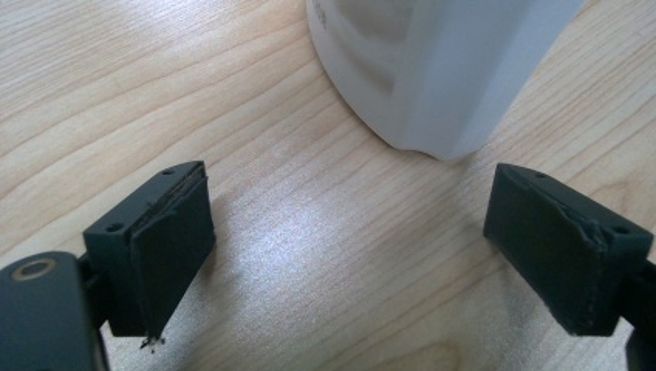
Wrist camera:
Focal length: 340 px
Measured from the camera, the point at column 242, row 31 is 0.132 m away.
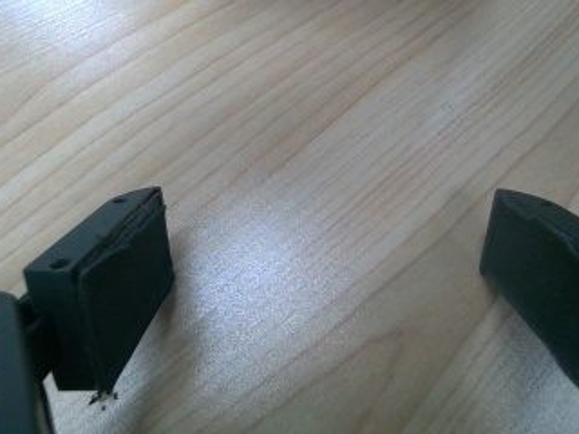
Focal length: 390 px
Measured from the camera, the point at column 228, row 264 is 0.103 m away.
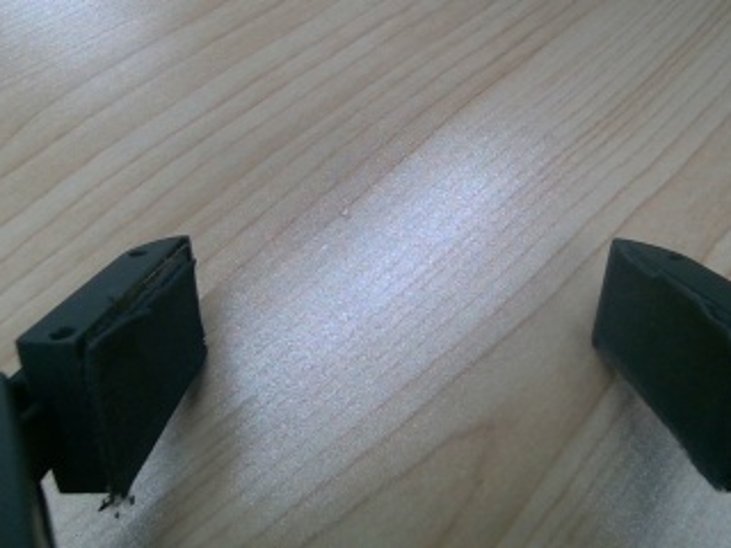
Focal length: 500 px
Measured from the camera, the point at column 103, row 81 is 0.130 m away.
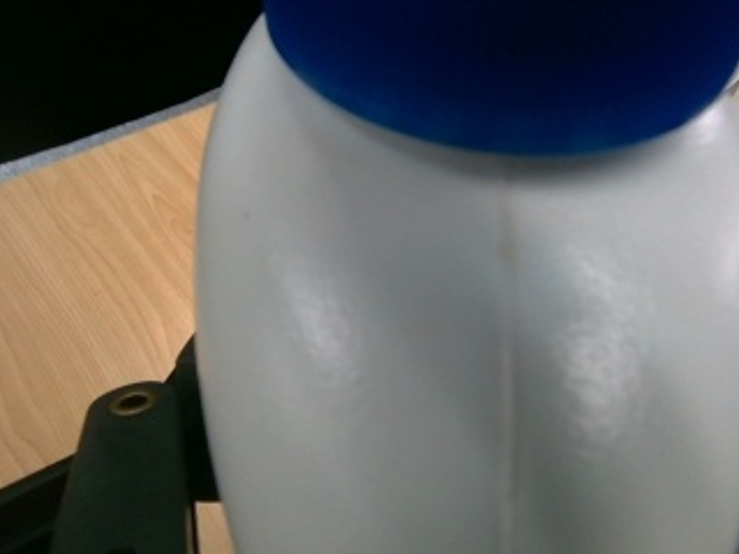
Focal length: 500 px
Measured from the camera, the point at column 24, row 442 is 0.317 m away.
